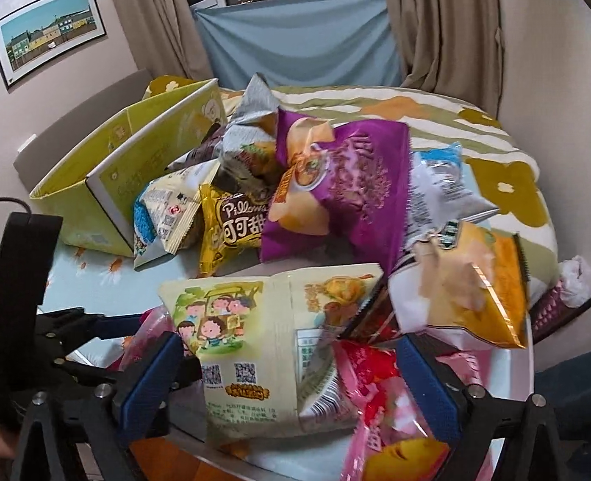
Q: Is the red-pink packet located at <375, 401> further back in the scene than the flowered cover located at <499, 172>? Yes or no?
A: No.
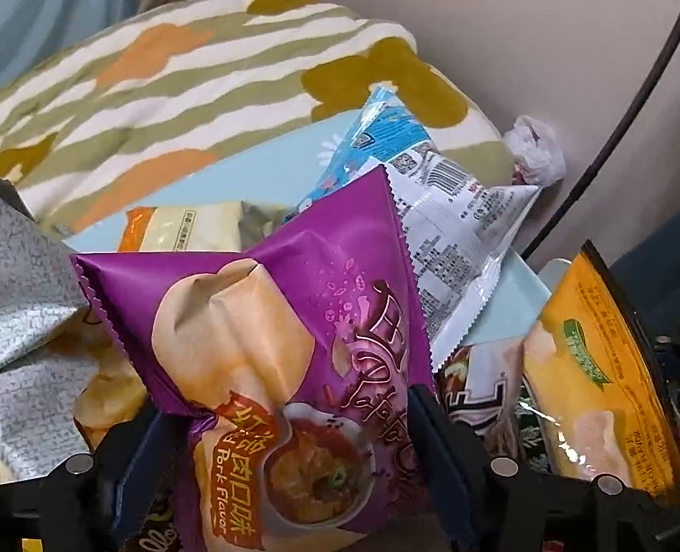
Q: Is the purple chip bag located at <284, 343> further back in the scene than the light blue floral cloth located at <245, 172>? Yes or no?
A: No.
